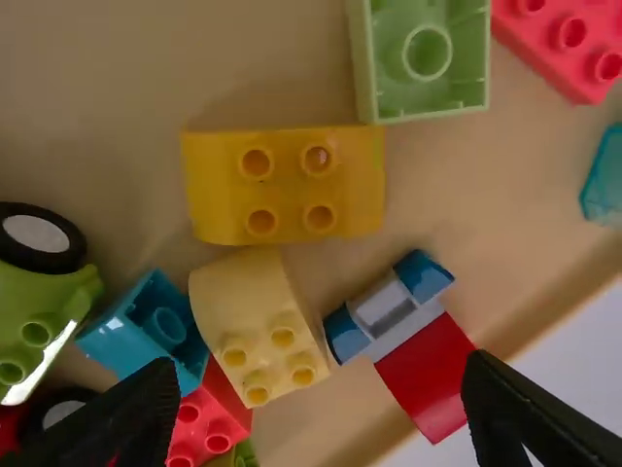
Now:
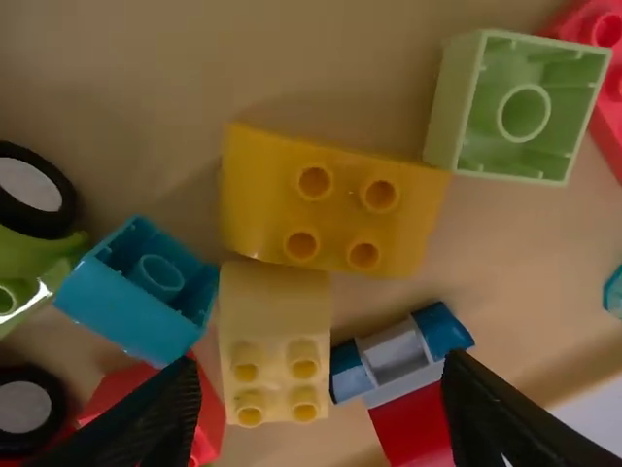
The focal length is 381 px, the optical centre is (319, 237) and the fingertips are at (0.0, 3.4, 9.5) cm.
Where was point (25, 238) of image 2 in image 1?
[46, 277]
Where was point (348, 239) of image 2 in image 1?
[301, 207]
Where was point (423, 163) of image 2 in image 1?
[355, 123]
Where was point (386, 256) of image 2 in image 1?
[340, 213]
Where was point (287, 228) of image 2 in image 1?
[244, 210]
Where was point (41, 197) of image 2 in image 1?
[51, 242]
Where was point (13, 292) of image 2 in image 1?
[46, 325]
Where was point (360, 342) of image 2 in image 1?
[350, 304]
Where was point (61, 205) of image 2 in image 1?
[69, 245]
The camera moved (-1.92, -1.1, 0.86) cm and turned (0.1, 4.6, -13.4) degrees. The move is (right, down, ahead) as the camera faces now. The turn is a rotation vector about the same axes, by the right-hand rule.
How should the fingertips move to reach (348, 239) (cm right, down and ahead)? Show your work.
Match in image 1: (301, 207)
Lens distortion: small
Without the rotation = (301, 207) rotated by (-0.1, -4.6, 13.4) degrees = (278, 201)
Parallax in x = 278 - 348 = -70 px
Pixels from centre = 278 - 319 = -41 px
Depth = (focal length × move right - pixels from centre × move ahead) / parallax = (381 × (-1.92) - (-41) × 0.86) / (-70) = (-731.52 - (-35.26)) / (-70) = -696.26 / (-70) = 9.9 cm
Right of the camera = (x - centre x) × depth / focal length = (348 - 319) × 9.9 / 381 = 0.8 cm
Down from the camera = (y - centre y) × depth / focal length = (239 - 237) × 9.9 / 381 = 0.1 cm
From the fingertips = (right, down, depth) - fingertips = (0.8, 0.1, 9.9) - (0.0, 3.4, 9.5) = (0.8, -3.3, 0.4) cm
Would the fingertips close on that exact spot? no
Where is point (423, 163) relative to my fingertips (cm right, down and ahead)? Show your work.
Match in image 1: (355, 123)
Lens distortion: small
Without the rotation = (355, 123) rotated by (-0.1, -4.6, 13.4) degrees = (350, 132)
Parallax in x = 350 - 423 = -73 px
Pixels from centre = 350 - 319 = 31 px
Depth = (focal length × move right - pixels from centre × move ahead) / parallax = (381 × (-1.92) - 31 × 0.86) / (-73) = (-731.52 - 26.66) / (-73) = -758.18 / (-73) = 10.4 cm
Right of the camera = (x - centre x) × depth / focal length = (423 - 319) × 10.4 / 381 = 2.8 cm
Down from the camera = (y - centre y) × depth / focal length = (163 - 237) × 10.4 / 381 = -2.0 cm
From the fingertips = (right, down, depth) - fingertips = (2.8, -2.0, 10.4) - (0.0, 3.4, 9.5) = (2.8, -5.4, 0.9) cm
Would the fingertips close on that exact spot? no
